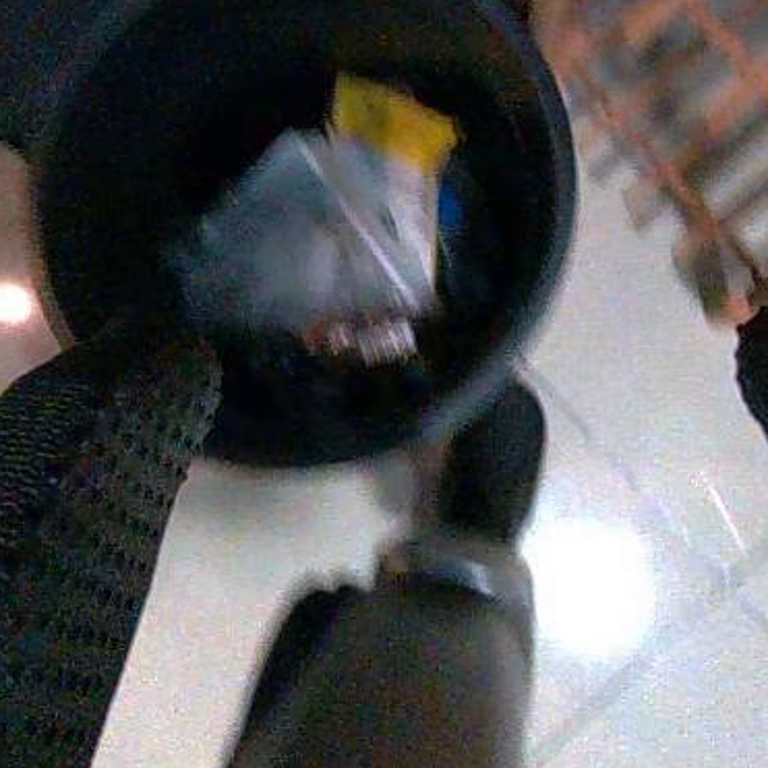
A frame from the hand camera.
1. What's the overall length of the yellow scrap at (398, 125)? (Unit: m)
0.071 m
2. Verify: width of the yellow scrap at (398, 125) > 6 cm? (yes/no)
No
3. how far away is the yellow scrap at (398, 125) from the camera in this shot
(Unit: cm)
46.1 cm
